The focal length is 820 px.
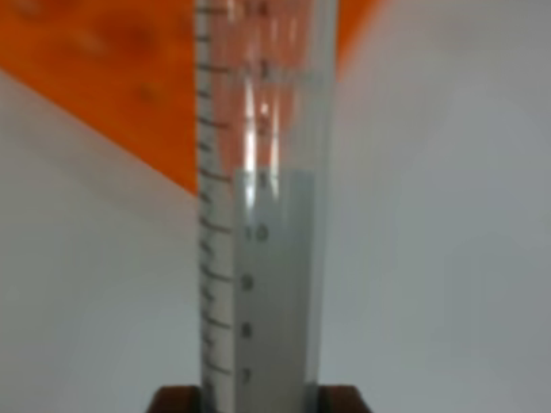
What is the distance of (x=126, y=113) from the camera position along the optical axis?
12.57 inches

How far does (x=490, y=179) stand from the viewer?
1.172 ft

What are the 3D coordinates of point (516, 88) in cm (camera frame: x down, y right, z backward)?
(-5.0, 10.3, -36.6)

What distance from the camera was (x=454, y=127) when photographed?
0.36 m

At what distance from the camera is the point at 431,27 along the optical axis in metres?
0.37

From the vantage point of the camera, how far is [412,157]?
361 mm

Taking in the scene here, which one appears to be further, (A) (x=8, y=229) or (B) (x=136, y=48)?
(A) (x=8, y=229)

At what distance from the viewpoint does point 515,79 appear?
0.37 meters

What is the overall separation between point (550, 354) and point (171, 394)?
0.875 ft

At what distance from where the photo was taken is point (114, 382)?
344 mm

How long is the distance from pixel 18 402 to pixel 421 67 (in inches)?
8.92

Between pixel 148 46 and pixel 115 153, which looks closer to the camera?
pixel 148 46

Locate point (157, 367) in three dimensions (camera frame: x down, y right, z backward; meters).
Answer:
(0.068, -0.050, -0.344)

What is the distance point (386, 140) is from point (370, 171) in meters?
0.02

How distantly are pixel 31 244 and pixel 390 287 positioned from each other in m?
0.16

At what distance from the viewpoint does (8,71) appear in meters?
0.37

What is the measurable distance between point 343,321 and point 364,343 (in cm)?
1.2

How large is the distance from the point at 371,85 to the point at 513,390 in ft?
0.46

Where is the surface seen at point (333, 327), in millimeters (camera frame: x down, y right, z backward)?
(50, 24, -345)

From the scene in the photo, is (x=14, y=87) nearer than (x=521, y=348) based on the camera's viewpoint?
No

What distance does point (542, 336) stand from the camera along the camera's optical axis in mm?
341
